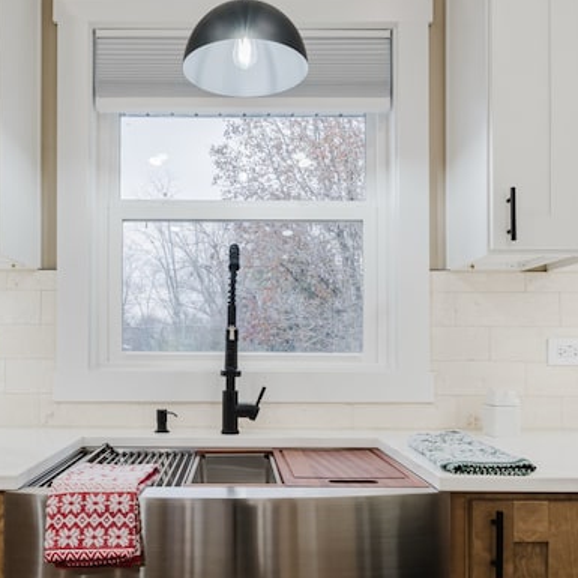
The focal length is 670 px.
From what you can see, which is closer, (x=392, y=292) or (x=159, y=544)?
(x=159, y=544)

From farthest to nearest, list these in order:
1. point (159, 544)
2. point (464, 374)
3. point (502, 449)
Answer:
point (464, 374) > point (502, 449) > point (159, 544)

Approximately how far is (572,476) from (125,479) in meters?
0.99

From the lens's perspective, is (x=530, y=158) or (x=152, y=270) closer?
(x=530, y=158)

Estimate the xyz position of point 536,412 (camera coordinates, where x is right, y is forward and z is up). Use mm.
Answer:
(783, 2170, -392)

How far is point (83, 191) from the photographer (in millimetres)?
2123

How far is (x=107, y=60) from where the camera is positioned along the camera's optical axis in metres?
2.17

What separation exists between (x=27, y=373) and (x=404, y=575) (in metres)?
1.31

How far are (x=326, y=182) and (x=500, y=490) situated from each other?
117 cm

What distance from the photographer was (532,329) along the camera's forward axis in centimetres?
219

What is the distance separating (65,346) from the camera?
6.87 ft

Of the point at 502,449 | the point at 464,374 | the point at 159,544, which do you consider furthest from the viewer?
the point at 464,374

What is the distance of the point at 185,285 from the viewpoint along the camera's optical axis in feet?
7.35

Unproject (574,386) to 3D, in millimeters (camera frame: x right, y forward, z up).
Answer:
(902, 2180, -311)

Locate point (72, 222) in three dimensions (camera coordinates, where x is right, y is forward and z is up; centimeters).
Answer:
(-70, 211, 21)

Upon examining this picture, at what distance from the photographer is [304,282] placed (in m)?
2.26

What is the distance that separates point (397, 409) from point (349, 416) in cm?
16

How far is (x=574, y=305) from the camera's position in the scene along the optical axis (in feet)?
7.20

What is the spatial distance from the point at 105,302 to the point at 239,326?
0.45 m

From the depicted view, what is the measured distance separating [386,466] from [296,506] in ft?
1.40

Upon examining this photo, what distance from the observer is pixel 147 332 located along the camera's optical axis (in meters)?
2.23

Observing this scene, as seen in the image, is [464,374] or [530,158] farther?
[464,374]

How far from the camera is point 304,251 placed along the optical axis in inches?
89.3
